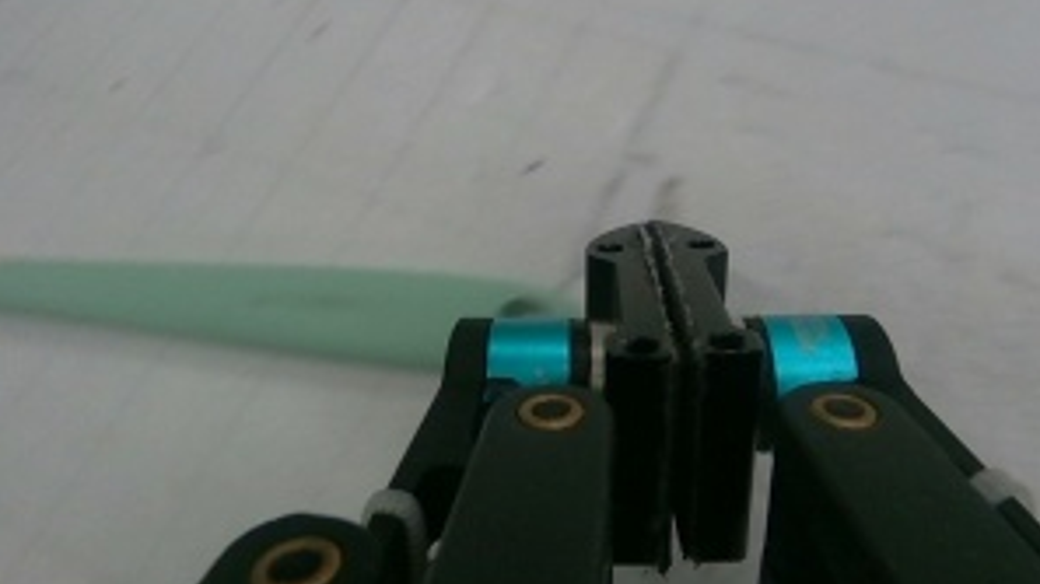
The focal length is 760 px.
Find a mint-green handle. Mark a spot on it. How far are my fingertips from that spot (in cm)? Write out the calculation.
Where the fingertips would meet: at (630, 305), depth ≈ 11.2 cm
Mint-green handle: at (341, 312), depth ≈ 12.6 cm
Forward = object depth − fingertip depth = 12.6 − 11.2 = 1.4 cm
Right of the fingertips ≈ -4.7 cm
Down from the fingertips ≈ 0.2 cm
Total distance = √(forward² + right² + down²) = √(1.4² + (-4.7)² + 0.2²) = 4.9 cm
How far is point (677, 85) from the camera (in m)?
0.137
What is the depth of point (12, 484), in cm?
12.0
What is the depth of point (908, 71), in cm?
13.2
